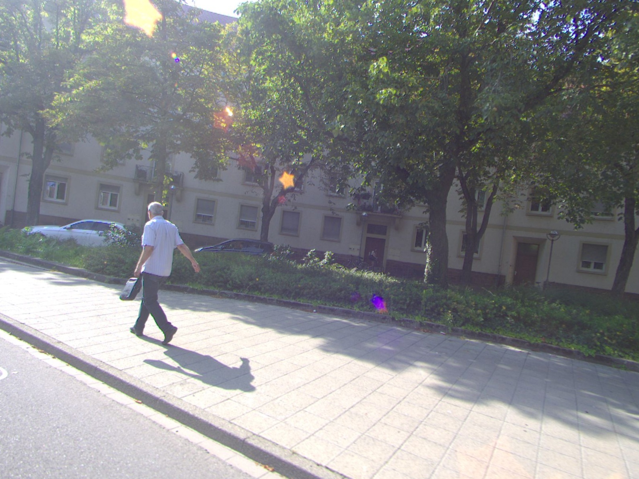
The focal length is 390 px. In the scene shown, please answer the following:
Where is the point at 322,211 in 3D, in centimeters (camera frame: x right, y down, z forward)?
(18, -189, 2793)

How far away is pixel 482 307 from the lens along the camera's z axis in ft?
23.9

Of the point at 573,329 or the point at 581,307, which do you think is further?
the point at 581,307

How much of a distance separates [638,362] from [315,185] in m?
23.1

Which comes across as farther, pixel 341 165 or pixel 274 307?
pixel 341 165

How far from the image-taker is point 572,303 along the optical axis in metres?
9.30

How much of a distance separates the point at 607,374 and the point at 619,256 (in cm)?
2097

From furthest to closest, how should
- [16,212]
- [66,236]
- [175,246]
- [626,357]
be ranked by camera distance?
[16,212] → [66,236] → [626,357] → [175,246]

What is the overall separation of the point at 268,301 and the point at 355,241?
20048 mm

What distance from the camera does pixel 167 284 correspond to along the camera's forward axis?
5078 millimetres

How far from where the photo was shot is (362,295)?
8.05 m

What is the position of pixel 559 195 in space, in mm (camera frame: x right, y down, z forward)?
(7035, -1225, 11635)

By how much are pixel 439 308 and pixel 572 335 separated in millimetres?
2199

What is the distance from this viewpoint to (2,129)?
77.0 feet

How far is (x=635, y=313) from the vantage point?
337 inches

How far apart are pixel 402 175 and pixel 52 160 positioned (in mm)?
19952

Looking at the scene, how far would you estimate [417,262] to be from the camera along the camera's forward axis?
2672 centimetres

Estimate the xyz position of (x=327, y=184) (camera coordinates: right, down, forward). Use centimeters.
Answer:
(58, -373, 2794)

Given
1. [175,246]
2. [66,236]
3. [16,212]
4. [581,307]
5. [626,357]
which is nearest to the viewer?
[175,246]

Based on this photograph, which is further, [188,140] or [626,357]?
[188,140]

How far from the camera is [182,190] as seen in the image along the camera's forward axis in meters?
26.8

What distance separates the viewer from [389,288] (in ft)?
29.8

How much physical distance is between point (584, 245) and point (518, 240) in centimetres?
347
